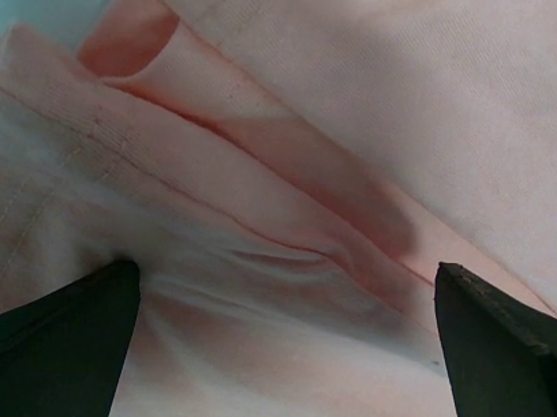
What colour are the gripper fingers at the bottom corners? The gripper fingers are black.
Depth reading at the spot at <217, 222> in centimetres? approx. 13.9 centimeters
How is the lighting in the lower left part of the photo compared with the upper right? Darker and more shadowed
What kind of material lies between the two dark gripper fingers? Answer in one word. Fabric
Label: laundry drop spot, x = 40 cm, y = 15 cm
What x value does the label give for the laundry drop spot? The label gives an x value of 40 cm.
Pick the farther one: pixel <382, 389> or pixel <89, 311>. pixel <382, 389>
